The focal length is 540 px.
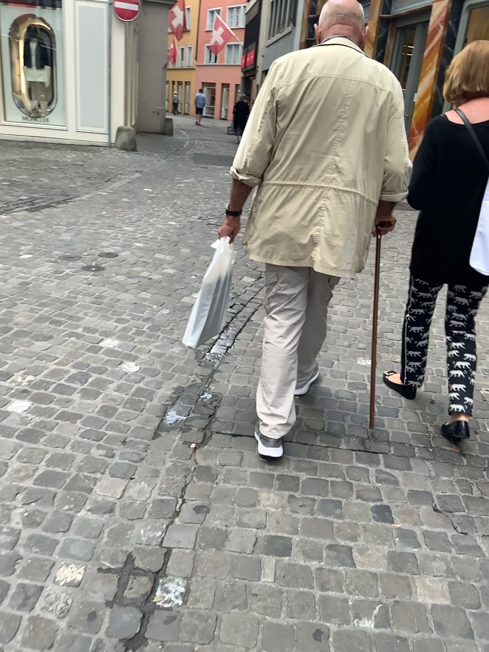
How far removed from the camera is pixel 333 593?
5.05 feet

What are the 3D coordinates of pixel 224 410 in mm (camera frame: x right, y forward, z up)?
(-87, 2453, -411)

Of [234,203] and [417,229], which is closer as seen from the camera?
[234,203]

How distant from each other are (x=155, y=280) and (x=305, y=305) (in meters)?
2.11

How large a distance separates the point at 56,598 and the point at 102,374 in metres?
1.27

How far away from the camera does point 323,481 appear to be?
2.00m

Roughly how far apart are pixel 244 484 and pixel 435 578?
2.27 ft

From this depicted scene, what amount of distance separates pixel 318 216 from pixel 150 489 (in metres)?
1.12

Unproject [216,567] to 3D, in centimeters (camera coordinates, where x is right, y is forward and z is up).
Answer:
(-8, 161, -74)

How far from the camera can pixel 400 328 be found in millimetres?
2539

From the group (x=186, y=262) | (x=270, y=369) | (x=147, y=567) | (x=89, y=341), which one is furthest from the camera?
(x=186, y=262)

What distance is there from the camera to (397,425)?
2.37m

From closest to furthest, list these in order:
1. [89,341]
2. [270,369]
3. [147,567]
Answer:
[147,567] < [270,369] < [89,341]

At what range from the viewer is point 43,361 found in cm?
268

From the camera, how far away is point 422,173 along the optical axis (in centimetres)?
208

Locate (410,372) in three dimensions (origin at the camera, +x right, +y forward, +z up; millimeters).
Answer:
(757, 2473, -241)

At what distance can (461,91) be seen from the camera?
2.02 meters

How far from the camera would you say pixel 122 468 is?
2.00 metres

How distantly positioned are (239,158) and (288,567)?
1.36 meters

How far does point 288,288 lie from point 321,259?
0.23 metres

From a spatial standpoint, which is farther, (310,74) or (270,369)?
(270,369)

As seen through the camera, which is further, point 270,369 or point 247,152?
point 270,369

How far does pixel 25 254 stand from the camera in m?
4.28
